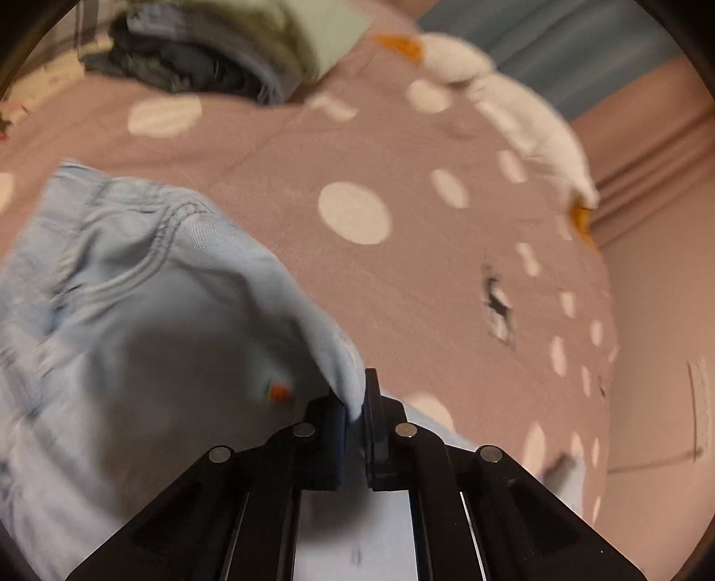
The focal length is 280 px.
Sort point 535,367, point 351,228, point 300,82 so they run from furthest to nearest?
point 535,367 → point 300,82 → point 351,228

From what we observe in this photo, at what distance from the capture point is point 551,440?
0.936ft

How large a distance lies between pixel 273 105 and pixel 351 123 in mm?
98

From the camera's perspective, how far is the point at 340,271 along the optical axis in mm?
192

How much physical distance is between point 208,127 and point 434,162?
299 millimetres

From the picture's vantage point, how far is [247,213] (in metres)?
0.167

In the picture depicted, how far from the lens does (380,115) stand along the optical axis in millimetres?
316

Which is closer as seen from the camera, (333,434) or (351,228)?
(333,434)

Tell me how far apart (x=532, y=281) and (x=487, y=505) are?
44.4 cm

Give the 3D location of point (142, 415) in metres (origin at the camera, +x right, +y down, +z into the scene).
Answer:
(-0.102, 0.052, 0.095)

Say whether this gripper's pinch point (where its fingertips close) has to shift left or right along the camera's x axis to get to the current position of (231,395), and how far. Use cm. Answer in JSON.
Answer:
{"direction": "left", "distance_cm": 6.1}

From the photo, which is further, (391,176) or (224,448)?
(391,176)

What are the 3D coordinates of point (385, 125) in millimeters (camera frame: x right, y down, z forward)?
(38, -243, 311)

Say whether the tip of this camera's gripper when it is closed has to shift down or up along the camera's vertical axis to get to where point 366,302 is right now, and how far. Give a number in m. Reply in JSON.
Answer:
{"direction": "up", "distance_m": 0.038}

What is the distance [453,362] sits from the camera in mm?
223

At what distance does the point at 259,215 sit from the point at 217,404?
0.402ft

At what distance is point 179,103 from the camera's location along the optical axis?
0.157 metres

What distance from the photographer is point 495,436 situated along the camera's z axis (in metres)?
0.223

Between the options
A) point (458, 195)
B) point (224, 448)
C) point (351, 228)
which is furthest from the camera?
point (458, 195)

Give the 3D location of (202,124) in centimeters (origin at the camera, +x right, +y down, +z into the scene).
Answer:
(-12.9, -15.2, 16.7)

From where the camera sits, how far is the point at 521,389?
27.2 cm

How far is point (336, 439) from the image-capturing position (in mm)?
76

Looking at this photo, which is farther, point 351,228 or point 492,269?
point 492,269

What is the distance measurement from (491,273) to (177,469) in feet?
1.186

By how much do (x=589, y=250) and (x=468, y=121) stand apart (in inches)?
21.78

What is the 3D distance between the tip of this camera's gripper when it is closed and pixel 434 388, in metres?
0.096

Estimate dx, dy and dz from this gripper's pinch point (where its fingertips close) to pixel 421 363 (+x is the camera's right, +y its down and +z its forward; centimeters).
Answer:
(4.9, 0.8, 7.2)
